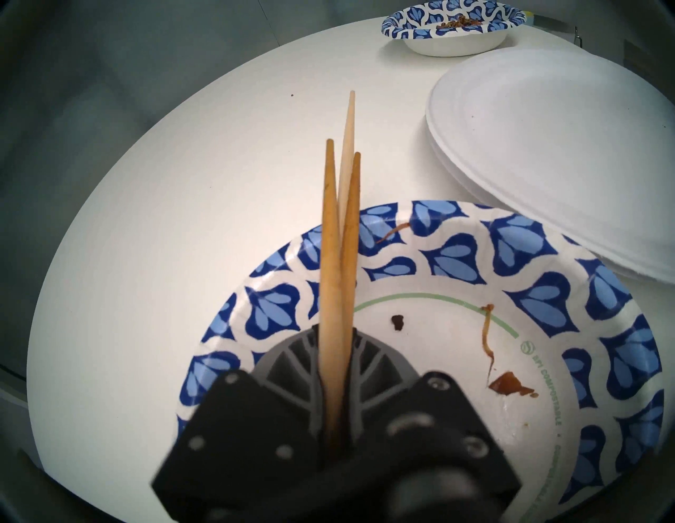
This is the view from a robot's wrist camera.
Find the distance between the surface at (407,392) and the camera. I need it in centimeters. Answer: Approx. 7.1 cm.
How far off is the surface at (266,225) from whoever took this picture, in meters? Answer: Approx. 0.202 m.
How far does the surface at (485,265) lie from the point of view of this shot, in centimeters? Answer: Approx. 10.3 cm.
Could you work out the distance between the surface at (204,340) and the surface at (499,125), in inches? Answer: Approx. 8.8 in.
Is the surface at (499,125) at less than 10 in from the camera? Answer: Yep.
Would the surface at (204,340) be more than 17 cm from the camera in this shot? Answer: Nope.
